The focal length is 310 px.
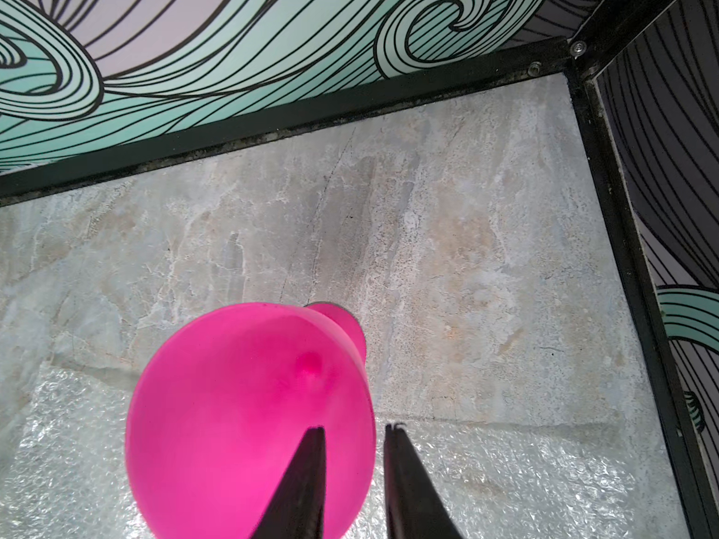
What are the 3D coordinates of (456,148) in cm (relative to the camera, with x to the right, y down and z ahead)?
(8.7, -10.1, 28.4)

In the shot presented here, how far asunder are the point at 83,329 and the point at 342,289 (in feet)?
0.767

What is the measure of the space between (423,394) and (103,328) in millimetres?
286

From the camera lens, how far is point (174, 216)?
279mm

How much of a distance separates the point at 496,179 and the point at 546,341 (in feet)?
0.443

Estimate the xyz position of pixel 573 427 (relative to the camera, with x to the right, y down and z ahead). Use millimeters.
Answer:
(173, 120, 262)

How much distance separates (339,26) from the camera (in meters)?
0.236

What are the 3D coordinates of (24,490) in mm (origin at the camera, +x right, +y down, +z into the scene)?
(-287, 176, 256)

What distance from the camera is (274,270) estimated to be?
27.5 cm

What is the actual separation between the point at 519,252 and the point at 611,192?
101 mm

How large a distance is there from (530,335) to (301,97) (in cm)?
28.2

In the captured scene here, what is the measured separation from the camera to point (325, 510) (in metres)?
0.095

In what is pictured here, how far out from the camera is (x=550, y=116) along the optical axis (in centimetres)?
28.4

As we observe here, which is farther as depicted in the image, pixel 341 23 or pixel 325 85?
pixel 325 85

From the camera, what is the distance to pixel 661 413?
0.867ft

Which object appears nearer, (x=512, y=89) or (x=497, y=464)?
(x=497, y=464)

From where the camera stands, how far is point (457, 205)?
279 mm

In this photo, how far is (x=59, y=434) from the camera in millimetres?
260

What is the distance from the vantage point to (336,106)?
0.948ft

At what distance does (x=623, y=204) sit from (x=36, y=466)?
557mm
